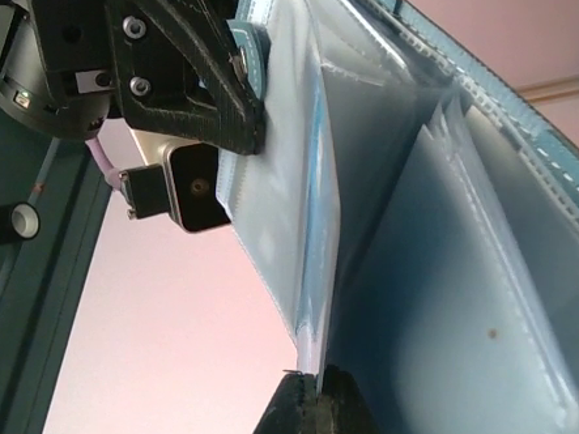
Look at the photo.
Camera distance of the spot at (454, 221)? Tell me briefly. Close to 81 mm.
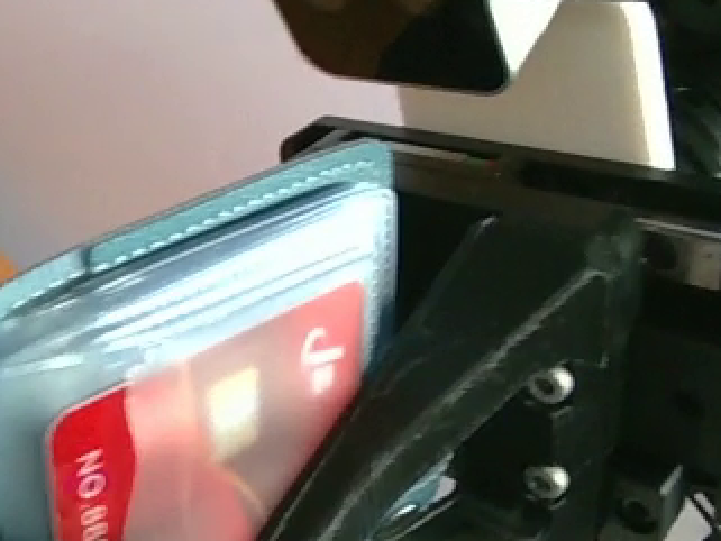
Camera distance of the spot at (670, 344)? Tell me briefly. Close to 153 mm.
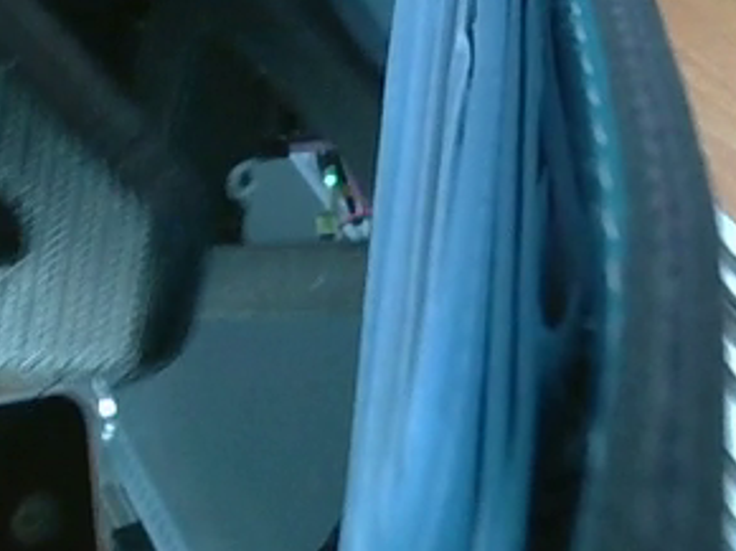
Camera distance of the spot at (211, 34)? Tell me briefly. Close to 149 mm.
